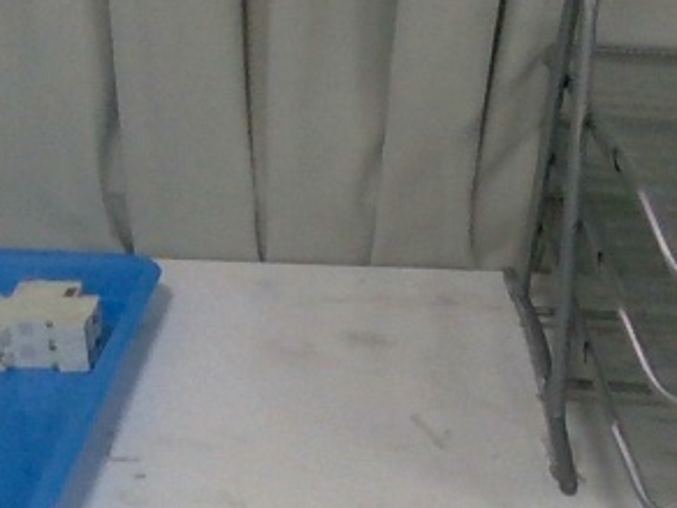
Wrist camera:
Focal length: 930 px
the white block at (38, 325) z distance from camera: 0.587 m
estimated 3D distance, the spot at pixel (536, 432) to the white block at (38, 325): 0.320 m
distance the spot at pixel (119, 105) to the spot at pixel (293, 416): 0.273 m
